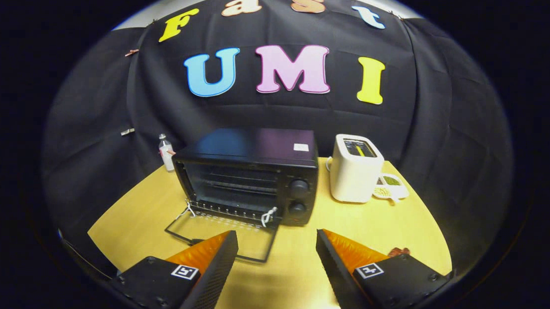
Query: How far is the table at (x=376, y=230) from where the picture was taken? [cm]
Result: 30.3 cm
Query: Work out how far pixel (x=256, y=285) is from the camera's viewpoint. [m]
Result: 0.212 m
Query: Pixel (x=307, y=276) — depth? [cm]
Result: 22.6 cm
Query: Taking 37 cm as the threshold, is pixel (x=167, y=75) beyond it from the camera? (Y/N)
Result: Y
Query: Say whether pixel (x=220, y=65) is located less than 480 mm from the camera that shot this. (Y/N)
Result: N
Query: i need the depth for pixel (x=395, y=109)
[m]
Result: 0.683 m
